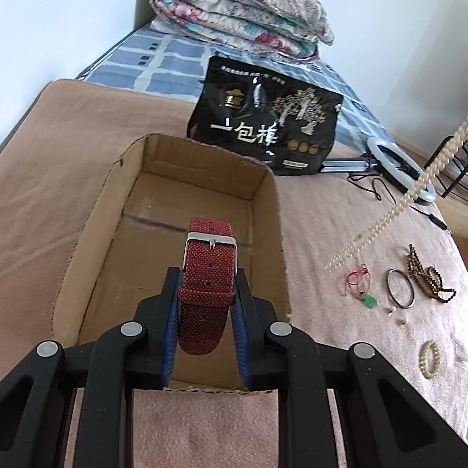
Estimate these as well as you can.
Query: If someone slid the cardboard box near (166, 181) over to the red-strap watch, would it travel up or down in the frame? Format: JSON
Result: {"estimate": "down"}
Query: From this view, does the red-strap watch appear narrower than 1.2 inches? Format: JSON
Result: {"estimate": true}
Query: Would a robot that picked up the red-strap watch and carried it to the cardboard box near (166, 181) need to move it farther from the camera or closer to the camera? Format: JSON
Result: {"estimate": "farther"}
